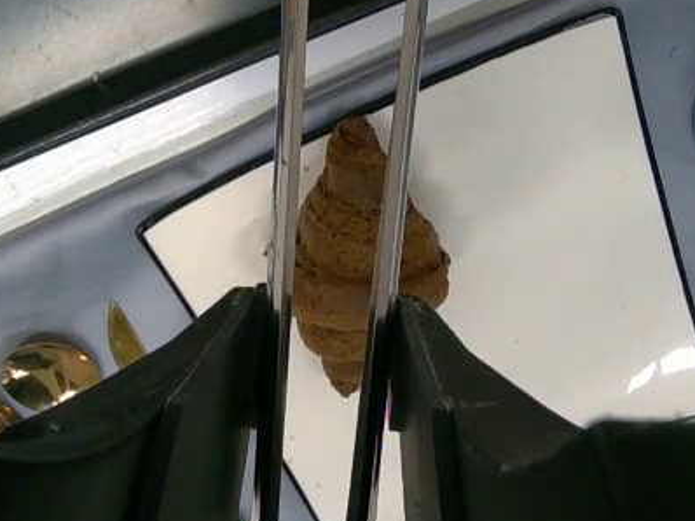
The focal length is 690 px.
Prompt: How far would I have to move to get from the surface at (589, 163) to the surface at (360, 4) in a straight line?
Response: 12.1 cm

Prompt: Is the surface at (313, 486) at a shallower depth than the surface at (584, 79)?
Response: nope

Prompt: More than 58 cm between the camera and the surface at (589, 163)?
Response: nope

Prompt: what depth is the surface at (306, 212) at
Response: 27.1 cm

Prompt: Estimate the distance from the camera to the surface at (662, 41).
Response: 28.7 cm

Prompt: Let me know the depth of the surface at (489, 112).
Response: 28.2 cm

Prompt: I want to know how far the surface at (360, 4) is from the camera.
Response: 26.2 cm

